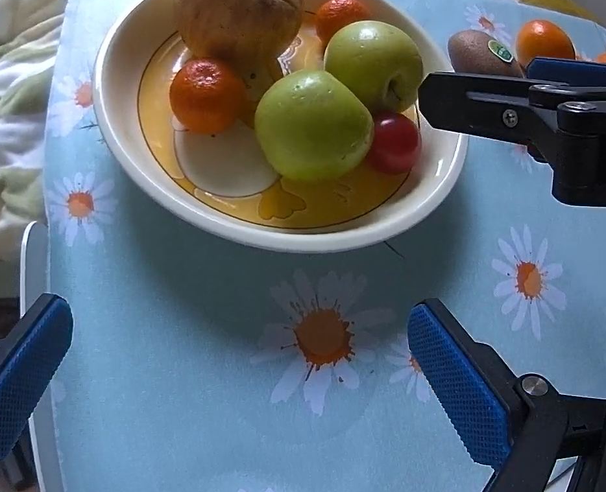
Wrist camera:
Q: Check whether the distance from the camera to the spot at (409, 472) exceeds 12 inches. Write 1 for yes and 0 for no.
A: 0
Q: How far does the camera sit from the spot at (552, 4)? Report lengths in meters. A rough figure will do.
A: About 0.56 meters.
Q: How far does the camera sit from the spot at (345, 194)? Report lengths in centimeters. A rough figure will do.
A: I'd estimate 20 centimeters.
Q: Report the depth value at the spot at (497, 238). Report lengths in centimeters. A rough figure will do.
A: 22 centimeters or so.
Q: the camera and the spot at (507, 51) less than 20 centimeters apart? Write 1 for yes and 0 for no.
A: 0
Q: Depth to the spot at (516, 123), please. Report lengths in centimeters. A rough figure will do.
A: Looks like 10 centimeters.
